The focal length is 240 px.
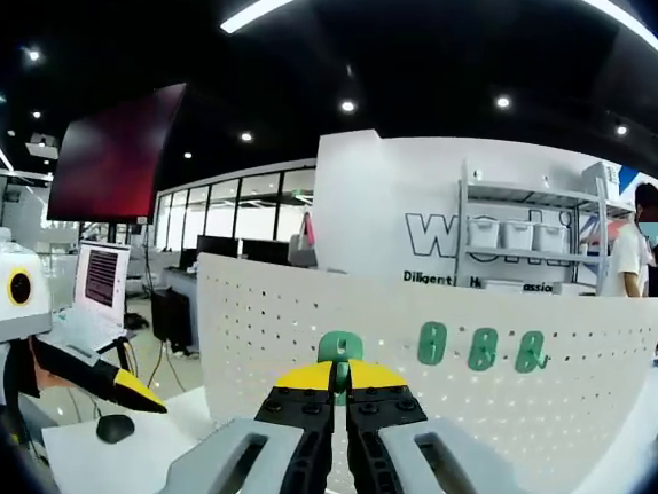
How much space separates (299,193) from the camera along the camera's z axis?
3.82m

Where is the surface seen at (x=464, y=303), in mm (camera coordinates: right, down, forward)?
(122, 51, 190)

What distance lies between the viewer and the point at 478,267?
2182 millimetres

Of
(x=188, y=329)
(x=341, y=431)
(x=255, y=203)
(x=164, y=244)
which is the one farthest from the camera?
(x=164, y=244)

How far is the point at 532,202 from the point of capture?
180.4 centimetres

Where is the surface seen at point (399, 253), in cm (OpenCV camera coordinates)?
(76.9, 7.5, 257.6)

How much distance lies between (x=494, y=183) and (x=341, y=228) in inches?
66.50

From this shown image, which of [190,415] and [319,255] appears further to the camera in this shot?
[319,255]

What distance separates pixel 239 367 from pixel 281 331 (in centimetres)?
11.9

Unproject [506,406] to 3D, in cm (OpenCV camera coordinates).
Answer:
(17.8, 16.4, 15.6)

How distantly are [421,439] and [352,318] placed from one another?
194mm

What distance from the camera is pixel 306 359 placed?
0.869 feet

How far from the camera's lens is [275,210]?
4039 mm

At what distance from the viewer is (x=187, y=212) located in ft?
17.72

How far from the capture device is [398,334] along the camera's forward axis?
218 mm

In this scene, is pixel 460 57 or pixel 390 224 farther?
pixel 390 224

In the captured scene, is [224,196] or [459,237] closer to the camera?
[459,237]

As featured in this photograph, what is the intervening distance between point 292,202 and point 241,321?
3679 mm

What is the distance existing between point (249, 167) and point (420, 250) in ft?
12.08

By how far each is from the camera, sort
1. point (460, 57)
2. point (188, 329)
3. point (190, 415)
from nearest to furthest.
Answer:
1. point (190, 415)
2. point (460, 57)
3. point (188, 329)

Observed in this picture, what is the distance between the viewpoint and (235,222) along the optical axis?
4.51m

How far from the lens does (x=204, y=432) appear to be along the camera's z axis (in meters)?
0.34

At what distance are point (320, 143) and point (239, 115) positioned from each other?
128.9 cm
